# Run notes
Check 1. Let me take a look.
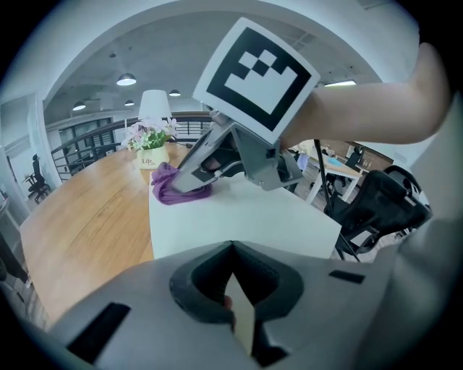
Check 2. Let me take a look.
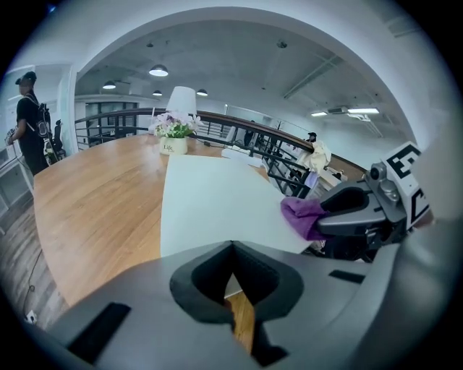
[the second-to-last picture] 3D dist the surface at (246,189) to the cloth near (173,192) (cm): 12.5
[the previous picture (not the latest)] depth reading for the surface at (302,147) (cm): 84.9
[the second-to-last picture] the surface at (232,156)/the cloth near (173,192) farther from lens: cloth near (173,192)
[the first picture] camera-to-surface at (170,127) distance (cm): 34.7
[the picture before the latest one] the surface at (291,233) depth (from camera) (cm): 13.0
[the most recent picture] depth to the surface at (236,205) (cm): 16.8
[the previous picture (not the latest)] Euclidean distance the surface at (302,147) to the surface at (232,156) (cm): 103.9
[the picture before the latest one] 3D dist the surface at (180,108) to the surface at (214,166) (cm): 644.1
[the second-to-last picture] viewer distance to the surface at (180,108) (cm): 455.4
